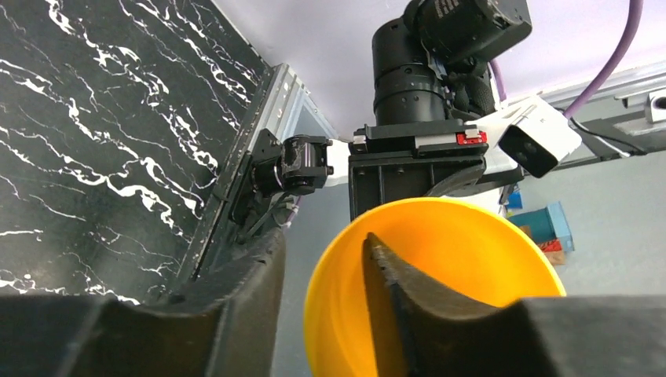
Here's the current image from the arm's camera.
Who's closer to the camera, pixel (600, 155) or pixel (564, 75)?
Pixel (600, 155)
how far away is pixel (254, 183) from the camera in this shot
57.6 centimeters
Find the distance between pixel (616, 145) and pixel (565, 53).
21.0 centimeters
depth from camera for pixel (565, 53)
62.4 centimeters
What distance is there between pixel (594, 38) and pixel (254, 183)?
65.1 centimeters
distance camera pixel (594, 38)
59.6 centimeters
As seen in the photo, which lies farther from the camera: pixel (522, 309) or pixel (616, 145)?
Pixel (616, 145)
